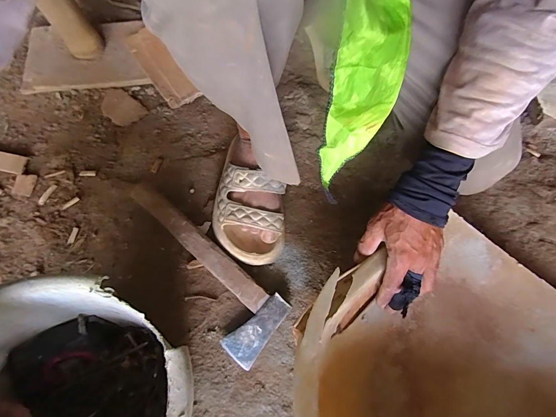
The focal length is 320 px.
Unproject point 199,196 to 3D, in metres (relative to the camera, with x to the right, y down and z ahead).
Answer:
(-0.133, -0.020, 0.549)

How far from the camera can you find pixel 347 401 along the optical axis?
40.4 centimetres

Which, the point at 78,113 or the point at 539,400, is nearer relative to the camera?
the point at 539,400

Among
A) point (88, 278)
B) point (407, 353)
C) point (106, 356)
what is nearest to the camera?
point (88, 278)

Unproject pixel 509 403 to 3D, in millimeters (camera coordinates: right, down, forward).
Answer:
(308, 261, 417)

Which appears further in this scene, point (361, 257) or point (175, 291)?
point (175, 291)

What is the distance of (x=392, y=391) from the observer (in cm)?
42.3

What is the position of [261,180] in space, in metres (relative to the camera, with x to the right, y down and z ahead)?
(-0.024, -0.042, 0.480)

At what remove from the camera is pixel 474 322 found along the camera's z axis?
17.37 inches

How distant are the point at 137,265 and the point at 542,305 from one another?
60.0cm

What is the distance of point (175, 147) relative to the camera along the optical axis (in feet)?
1.980

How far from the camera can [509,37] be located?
308 mm

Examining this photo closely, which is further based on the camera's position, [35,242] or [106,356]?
[35,242]

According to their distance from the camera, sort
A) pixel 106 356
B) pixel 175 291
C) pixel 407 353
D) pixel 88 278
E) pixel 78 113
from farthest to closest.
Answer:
pixel 78 113, pixel 175 291, pixel 407 353, pixel 106 356, pixel 88 278

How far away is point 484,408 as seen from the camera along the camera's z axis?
41.5cm

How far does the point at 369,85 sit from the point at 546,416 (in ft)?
1.660

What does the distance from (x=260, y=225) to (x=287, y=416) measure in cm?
25.7

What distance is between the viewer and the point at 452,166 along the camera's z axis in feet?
1.147

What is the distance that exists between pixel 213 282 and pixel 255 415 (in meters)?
0.189

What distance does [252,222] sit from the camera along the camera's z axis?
473 millimetres

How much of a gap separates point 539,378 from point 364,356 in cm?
23.4

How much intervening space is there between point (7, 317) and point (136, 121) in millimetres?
423

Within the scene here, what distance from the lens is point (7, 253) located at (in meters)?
0.525
